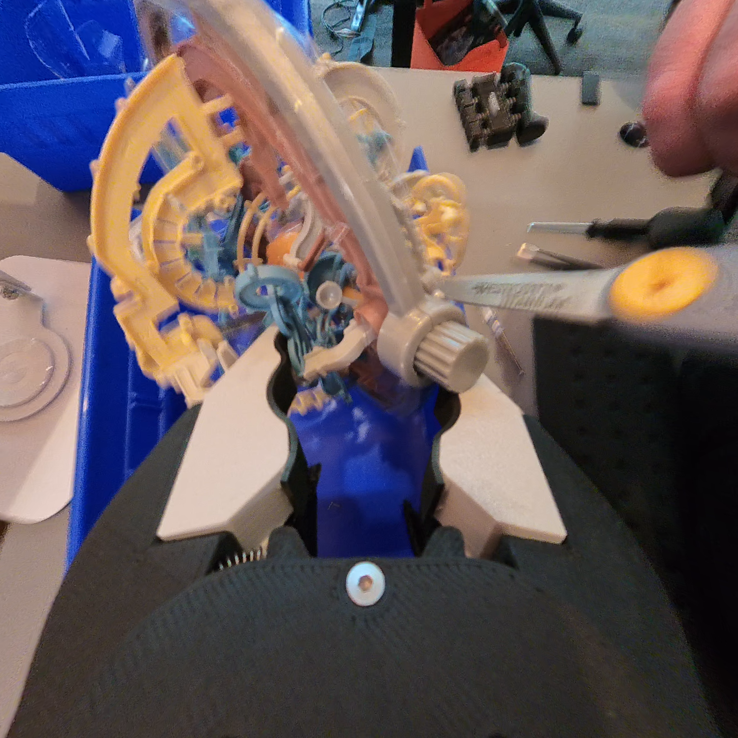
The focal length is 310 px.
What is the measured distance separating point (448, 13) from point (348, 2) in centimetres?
78.3

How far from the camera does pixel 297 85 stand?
0.069m

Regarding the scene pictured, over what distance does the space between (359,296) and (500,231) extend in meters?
0.265

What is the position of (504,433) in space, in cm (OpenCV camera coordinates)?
(3.6, 1.7, 8.2)

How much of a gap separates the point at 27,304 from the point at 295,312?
0.347 metres

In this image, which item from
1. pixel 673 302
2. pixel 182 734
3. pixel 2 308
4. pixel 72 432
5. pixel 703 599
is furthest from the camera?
pixel 2 308

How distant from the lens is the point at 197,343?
0.129 metres

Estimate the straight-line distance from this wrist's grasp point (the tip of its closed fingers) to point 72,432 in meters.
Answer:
0.283

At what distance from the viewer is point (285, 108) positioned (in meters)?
0.072

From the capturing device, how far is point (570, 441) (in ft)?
0.778

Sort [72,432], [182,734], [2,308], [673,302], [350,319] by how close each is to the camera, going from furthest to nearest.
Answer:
[2,308] > [72,432] > [350,319] > [673,302] > [182,734]

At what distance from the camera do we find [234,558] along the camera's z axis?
63mm

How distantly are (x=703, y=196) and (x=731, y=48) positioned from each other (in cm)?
33.2

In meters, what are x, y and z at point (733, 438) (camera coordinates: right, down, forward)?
(0.226, 0.043, 0.192)

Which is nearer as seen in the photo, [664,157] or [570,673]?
[570,673]

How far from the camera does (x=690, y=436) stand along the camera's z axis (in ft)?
0.741

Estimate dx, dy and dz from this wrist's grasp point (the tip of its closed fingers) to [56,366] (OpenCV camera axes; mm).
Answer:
(-276, 13, 122)

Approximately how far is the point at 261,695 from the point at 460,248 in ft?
0.564

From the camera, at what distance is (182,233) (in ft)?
0.384

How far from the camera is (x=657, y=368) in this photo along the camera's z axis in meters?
0.243

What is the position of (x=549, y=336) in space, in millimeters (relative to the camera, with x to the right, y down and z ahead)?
(152, -27, 262)

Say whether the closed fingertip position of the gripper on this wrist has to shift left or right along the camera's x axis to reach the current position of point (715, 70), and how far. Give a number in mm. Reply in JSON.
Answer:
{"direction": "right", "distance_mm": 98}

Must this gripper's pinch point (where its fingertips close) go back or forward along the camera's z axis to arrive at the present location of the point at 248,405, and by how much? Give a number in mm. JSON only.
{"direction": "back", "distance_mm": 61}

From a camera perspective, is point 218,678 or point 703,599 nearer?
point 218,678

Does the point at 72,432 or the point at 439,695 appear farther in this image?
the point at 72,432

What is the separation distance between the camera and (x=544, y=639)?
43 mm

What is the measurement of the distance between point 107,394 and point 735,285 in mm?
240
